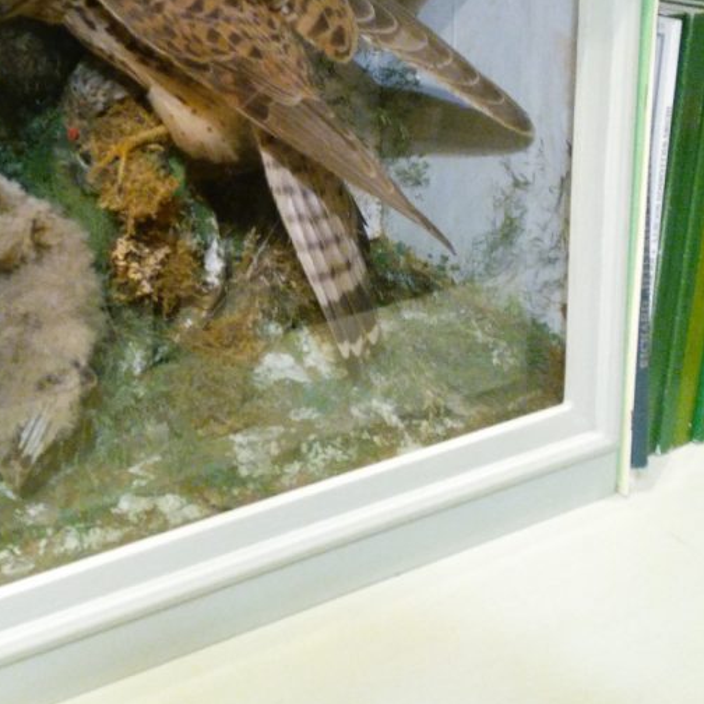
The distance from the camera to the fluffy white chick is 713 mm.
